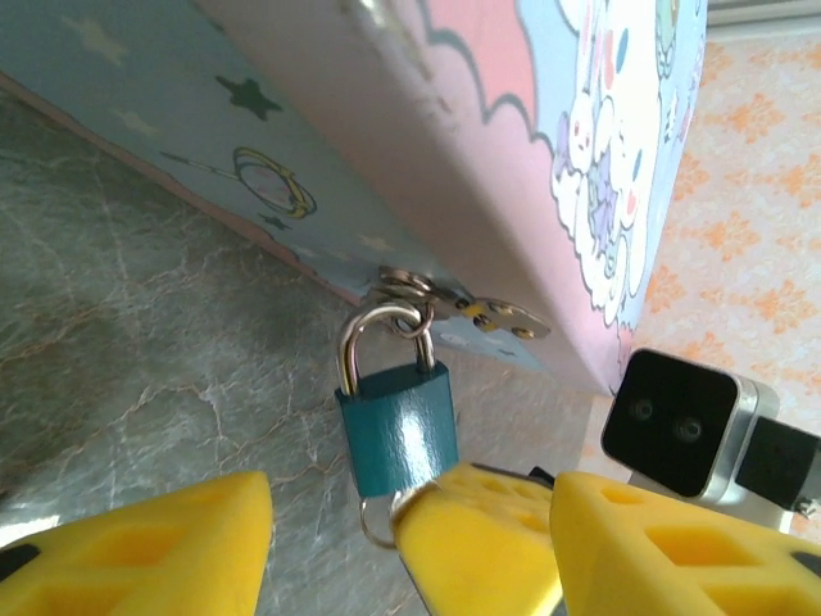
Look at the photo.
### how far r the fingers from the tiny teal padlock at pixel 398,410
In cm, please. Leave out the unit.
1.8

